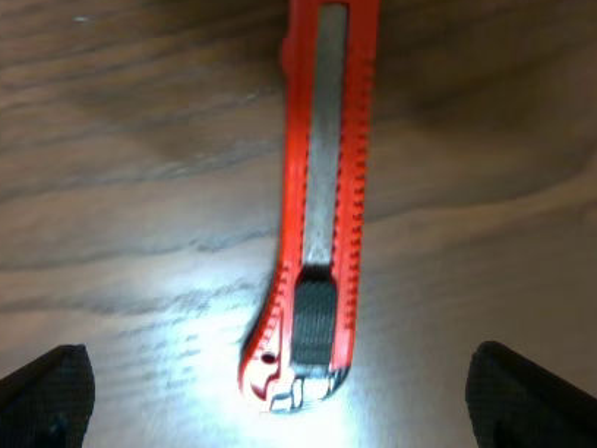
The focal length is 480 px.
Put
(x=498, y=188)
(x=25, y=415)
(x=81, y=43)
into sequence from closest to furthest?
(x=25, y=415)
(x=81, y=43)
(x=498, y=188)

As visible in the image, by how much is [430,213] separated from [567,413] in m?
0.10

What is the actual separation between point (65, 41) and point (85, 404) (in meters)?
0.10

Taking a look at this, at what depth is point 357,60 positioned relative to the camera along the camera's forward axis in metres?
0.13

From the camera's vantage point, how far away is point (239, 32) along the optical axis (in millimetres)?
136

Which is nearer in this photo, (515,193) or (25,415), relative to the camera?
(25,415)

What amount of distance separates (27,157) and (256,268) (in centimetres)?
8.0

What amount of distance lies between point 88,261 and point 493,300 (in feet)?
0.45

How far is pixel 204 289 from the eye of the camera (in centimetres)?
15.9

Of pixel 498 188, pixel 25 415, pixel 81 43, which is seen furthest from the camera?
pixel 498 188

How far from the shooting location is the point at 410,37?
0.14 metres

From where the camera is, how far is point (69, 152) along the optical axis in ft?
0.47

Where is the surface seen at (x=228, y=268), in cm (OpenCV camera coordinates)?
(-2.3, 1.5, 15.8)

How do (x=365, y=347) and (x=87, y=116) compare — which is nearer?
(x=87, y=116)

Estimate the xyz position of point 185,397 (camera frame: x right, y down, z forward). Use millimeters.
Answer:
(-41, 62, 171)

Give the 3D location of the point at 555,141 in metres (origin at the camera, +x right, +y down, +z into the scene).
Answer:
(0.081, -0.026, 0.151)

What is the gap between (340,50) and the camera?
0.13 meters

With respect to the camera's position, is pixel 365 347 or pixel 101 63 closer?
pixel 101 63

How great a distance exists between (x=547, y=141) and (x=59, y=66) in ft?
0.50

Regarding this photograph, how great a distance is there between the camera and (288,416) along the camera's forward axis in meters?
0.18

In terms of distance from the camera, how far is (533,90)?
0.479 ft

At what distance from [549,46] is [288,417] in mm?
151

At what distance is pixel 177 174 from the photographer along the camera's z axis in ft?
0.48
